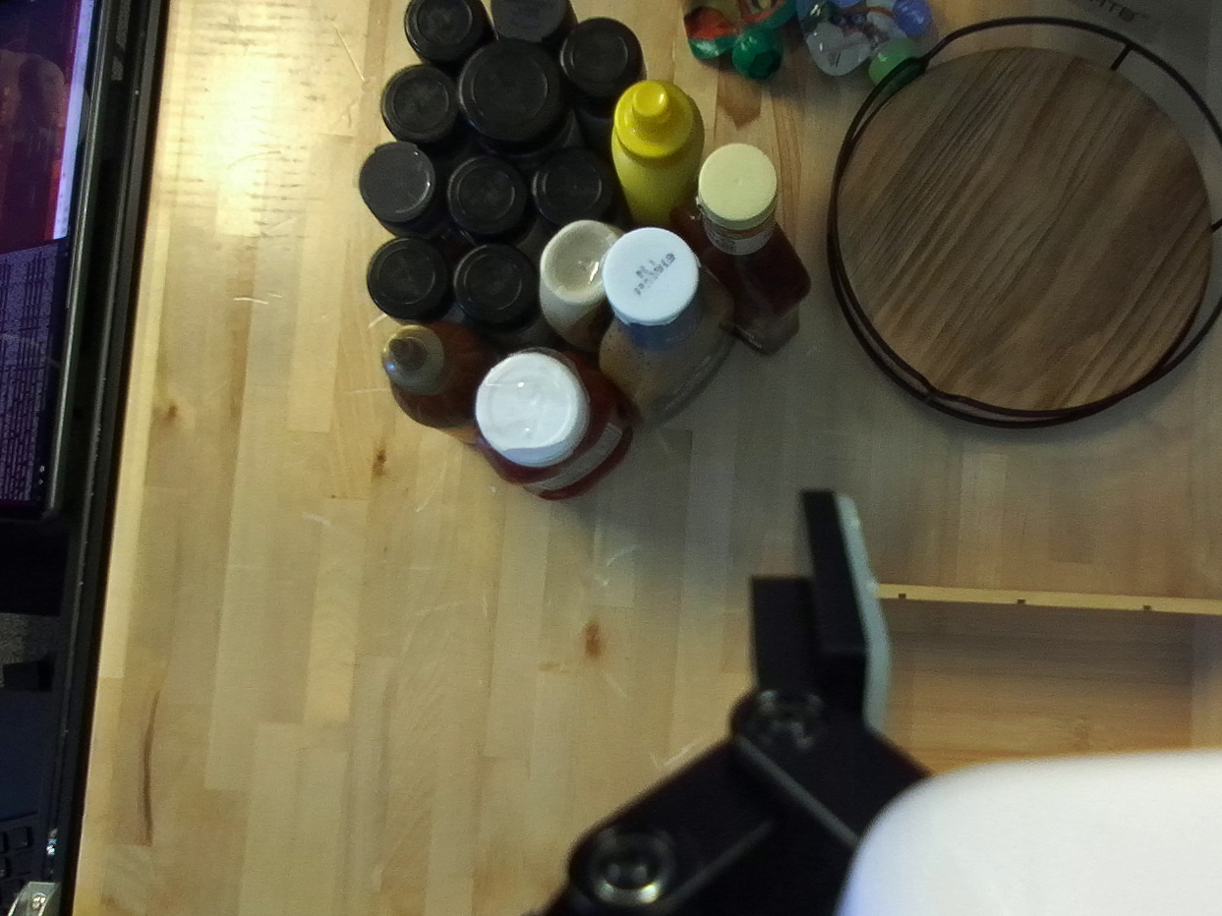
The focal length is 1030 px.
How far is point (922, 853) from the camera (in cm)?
8.5
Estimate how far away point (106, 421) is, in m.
0.645
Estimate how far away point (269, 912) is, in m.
0.629
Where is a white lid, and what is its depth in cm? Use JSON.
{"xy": [530, 399], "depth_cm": 49.4}
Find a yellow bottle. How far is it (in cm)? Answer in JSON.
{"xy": [655, 116], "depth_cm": 50.0}
